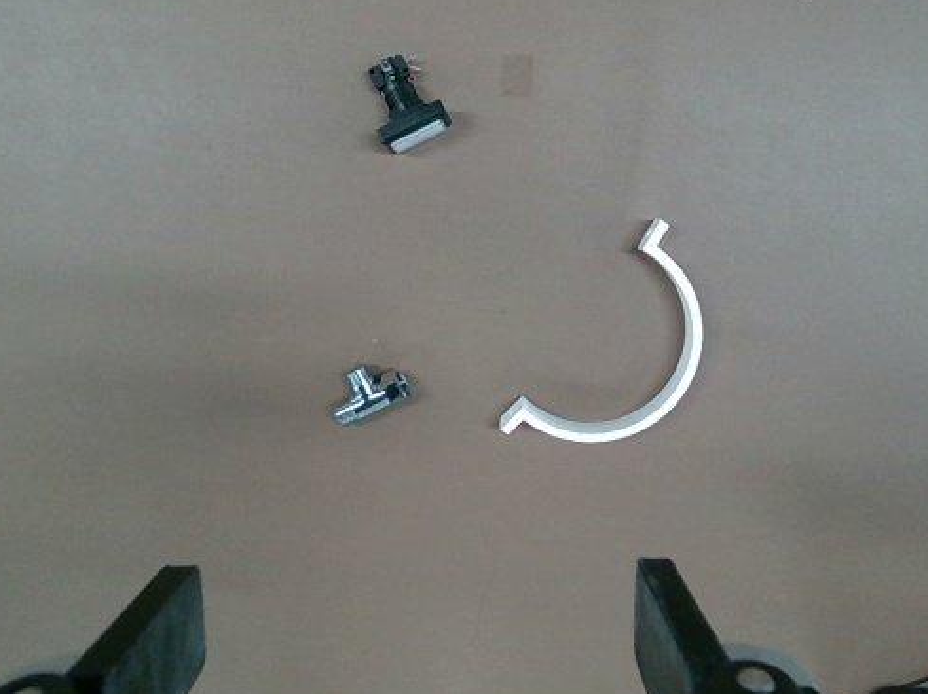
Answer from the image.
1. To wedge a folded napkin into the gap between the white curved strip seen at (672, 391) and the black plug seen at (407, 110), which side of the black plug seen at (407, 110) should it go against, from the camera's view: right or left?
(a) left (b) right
(b) right
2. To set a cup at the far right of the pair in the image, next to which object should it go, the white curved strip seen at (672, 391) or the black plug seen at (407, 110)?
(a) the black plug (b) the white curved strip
(b) the white curved strip
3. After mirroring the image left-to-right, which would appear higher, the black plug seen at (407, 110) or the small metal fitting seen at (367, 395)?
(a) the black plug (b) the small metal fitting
(a) the black plug
